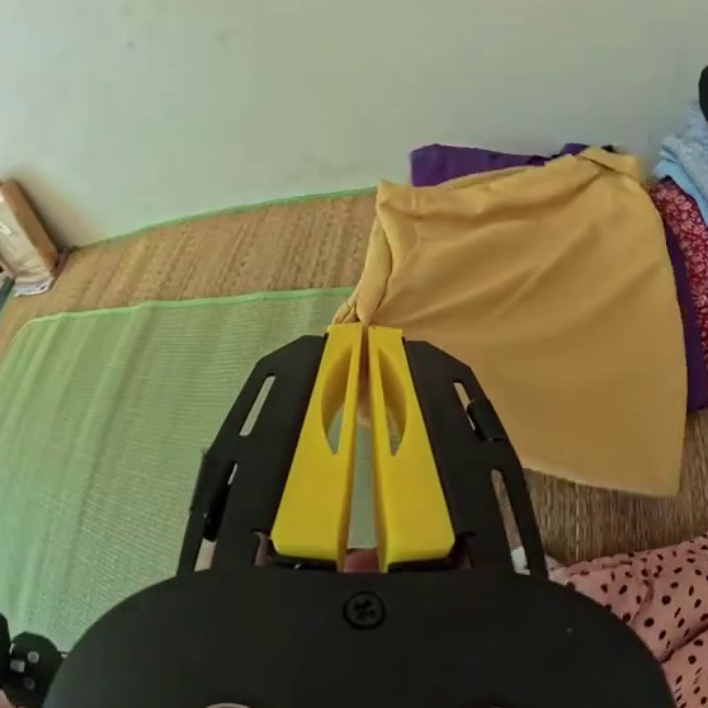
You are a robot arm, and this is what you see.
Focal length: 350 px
Input: Where along the depth axis is the point at (256,189), counting from the camera (inches)? Format: JSON
Output: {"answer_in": 22.8}
Input: Less than 26 inches between the lens and the point at (94,492)? Format: JSON
Output: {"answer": true}
Input: How much is the distance from the point at (94,492) to the point at (180,386) (inches)? Format: JSON
Output: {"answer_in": 7.8}
Input: Please give distance of the point at (213,380) from the point at (255,295). [inches] Format: JSON
Output: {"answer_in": 5.3}
Input: Roughly how far is the point at (256,189) from the point at (235,347) in the actual scene (inches)? Format: JSON
Output: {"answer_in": 12.2}
